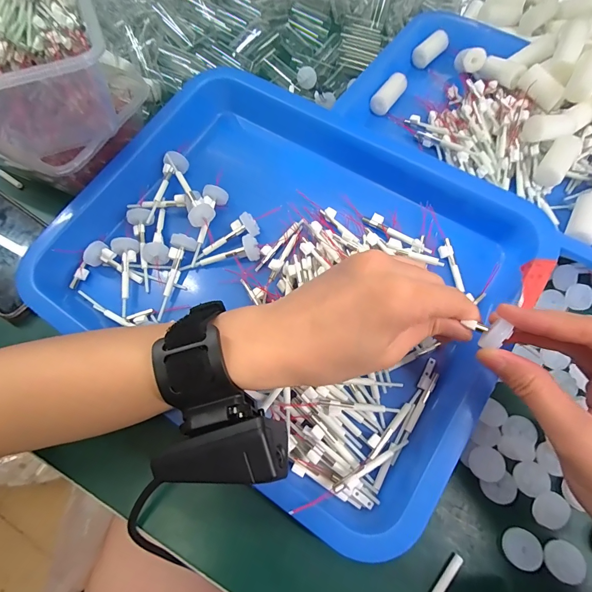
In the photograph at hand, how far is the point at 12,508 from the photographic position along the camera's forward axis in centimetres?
82.7

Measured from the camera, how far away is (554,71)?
31.1 centimetres

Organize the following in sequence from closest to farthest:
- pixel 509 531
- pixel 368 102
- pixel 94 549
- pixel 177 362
pixel 177 362
pixel 509 531
pixel 368 102
pixel 94 549

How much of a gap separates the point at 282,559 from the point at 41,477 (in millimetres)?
853

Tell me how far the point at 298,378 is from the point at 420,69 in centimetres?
35.9

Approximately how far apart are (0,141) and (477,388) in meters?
0.365

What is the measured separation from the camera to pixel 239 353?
0.590 feet

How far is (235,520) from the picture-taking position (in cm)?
22.7

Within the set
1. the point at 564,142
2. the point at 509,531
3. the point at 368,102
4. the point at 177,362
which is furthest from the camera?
the point at 368,102

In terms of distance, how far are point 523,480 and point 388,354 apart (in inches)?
5.65

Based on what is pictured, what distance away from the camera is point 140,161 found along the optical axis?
11.61 inches

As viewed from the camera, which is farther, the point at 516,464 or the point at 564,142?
the point at 564,142

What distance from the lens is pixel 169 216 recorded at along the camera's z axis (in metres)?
0.302

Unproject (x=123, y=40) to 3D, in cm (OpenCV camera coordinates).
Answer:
(-19.5, -28.8, 39.0)

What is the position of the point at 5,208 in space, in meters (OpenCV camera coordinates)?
(-0.254, -0.077, 0.302)

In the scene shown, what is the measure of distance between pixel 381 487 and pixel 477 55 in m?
0.379

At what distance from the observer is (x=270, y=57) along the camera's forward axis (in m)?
0.391

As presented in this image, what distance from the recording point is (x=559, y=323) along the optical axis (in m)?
0.169

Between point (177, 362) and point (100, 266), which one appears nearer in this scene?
point (177, 362)

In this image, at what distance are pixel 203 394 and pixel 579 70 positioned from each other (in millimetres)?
392

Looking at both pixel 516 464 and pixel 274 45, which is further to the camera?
pixel 274 45

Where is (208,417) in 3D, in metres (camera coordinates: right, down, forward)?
(-0.047, 0.065, 0.184)

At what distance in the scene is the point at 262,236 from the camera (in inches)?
11.27
